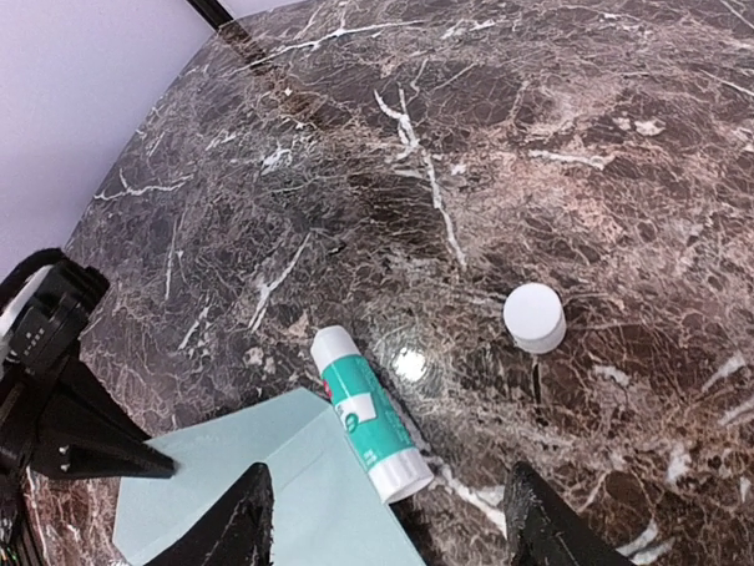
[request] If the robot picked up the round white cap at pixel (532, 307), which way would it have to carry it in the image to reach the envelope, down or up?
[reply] Down.
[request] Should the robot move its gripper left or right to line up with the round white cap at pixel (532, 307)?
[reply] Right.
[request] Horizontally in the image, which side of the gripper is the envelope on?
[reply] Left.
